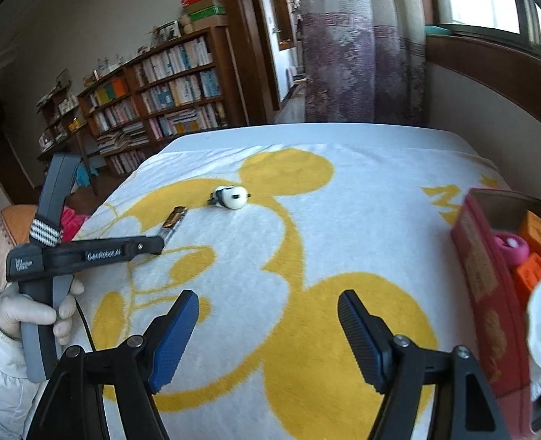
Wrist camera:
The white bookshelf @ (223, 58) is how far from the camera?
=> not found
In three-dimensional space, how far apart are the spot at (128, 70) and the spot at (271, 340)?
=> approximately 204.9 centimetres
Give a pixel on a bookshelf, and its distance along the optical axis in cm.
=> (157, 97), 150.6 centimetres
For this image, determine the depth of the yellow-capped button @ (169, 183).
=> can't see any yellow-capped button
